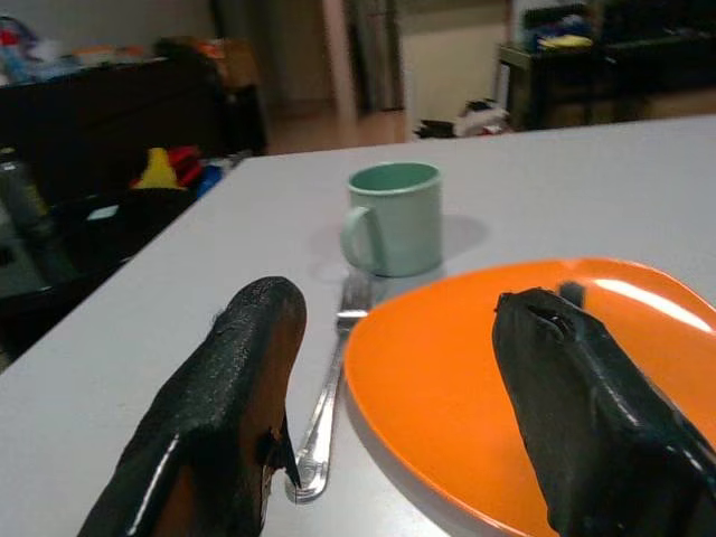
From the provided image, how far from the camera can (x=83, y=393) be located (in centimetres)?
30.4

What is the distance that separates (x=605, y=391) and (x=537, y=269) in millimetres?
296

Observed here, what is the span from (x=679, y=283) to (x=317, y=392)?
0.237m

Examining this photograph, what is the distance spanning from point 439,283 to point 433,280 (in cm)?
3.3

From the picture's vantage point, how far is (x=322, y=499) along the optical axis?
0.213 metres

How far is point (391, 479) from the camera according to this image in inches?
8.45

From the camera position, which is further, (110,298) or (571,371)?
(110,298)

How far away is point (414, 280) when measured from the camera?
379 millimetres

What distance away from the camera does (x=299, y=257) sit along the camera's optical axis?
0.440 m

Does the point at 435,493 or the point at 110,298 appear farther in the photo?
the point at 110,298

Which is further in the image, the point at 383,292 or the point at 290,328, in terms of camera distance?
the point at 383,292

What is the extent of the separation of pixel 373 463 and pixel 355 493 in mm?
17

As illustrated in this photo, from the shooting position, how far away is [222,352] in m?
0.068

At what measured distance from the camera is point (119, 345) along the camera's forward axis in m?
0.347

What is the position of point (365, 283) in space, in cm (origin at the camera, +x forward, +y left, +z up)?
(37.9, -0.2, -1.2)

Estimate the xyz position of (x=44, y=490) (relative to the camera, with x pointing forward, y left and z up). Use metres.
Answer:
(0.242, 0.169, -0.118)

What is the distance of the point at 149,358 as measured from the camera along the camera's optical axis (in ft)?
1.074

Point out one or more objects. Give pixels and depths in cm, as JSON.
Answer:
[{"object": "fork", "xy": [330, 392], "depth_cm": 26.9}]
